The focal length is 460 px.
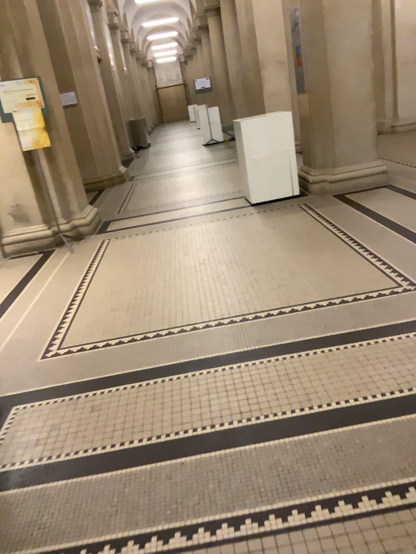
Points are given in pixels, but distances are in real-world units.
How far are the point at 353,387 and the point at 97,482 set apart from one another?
3.84 ft

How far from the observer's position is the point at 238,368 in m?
2.42

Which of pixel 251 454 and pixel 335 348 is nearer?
pixel 251 454

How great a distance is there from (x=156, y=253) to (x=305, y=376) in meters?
2.56

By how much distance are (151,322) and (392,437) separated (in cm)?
173

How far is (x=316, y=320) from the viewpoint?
9.06ft

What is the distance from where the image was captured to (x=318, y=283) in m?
3.25

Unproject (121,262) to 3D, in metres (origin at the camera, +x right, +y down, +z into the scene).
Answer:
(-0.84, -0.13, 4.43)

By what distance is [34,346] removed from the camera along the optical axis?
3059 millimetres

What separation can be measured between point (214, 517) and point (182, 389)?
31.6 inches

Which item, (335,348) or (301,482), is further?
(335,348)

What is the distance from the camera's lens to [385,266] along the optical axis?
3.32m

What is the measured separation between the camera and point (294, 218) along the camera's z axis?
4.85 meters

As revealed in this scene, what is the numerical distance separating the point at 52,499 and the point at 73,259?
10.8ft

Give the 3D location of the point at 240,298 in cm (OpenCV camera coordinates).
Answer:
(22, 16, 322)

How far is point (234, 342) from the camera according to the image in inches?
105

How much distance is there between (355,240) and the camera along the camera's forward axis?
12.9 feet

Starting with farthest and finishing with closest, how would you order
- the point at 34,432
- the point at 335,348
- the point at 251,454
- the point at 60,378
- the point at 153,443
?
the point at 60,378, the point at 335,348, the point at 34,432, the point at 153,443, the point at 251,454

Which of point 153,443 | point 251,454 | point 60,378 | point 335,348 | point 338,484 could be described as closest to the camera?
point 338,484

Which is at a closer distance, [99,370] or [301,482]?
[301,482]

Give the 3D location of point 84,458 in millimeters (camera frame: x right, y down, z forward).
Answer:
(-526, 776, 1960)

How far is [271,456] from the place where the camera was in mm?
1803

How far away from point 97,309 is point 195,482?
6.42ft
